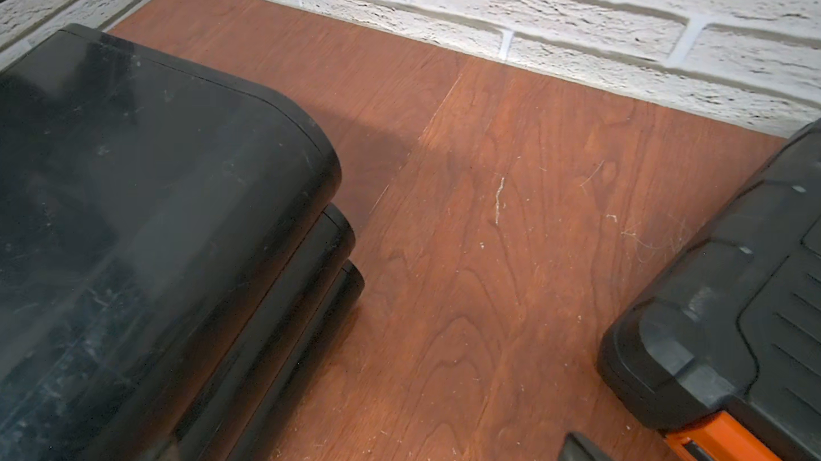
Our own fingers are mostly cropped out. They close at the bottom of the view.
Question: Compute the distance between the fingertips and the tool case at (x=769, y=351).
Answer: Approx. 228 millimetres

